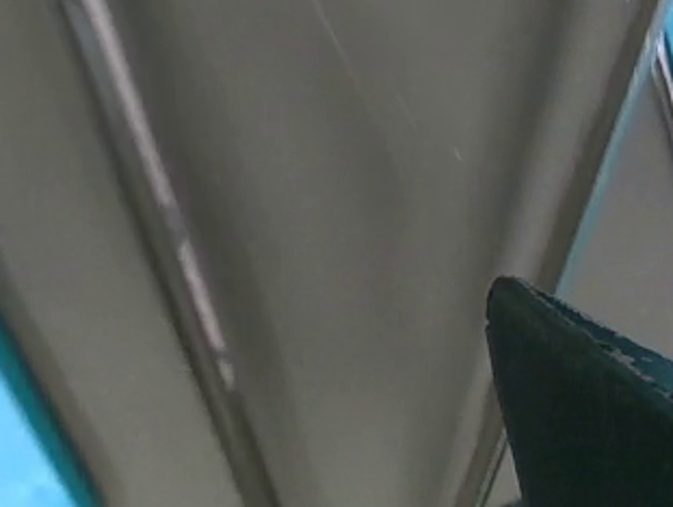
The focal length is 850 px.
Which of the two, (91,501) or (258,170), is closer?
(258,170)

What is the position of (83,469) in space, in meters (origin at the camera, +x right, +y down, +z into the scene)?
(-0.061, 0.052, 0.203)

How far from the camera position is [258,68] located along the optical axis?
17.5 cm

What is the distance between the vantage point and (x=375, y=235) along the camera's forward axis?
18.9 cm

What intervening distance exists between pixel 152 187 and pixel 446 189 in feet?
0.210

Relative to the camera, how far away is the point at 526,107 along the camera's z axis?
0.596ft

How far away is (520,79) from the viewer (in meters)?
0.180

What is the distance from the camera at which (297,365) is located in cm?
19.8

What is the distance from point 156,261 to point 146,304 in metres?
0.011

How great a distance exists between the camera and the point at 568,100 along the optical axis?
0.182 m

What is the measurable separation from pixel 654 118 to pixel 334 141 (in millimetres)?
68

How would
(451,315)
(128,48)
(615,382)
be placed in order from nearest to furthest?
(615,382), (128,48), (451,315)

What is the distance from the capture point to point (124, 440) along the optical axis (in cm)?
20.2

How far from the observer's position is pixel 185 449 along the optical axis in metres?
0.203

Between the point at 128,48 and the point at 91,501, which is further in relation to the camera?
the point at 91,501

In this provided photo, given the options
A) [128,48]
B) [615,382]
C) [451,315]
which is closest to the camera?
[615,382]

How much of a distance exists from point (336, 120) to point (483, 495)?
0.098 m

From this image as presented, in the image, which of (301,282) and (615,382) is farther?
(301,282)

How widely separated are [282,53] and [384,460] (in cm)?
9.9

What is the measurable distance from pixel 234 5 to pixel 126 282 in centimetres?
6.6

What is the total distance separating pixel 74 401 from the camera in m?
0.198

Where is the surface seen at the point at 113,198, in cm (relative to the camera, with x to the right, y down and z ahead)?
(-4.9, -1.2, 18.2)

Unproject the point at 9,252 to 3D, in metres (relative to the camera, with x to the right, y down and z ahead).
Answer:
(-0.073, 0.000, 0.185)
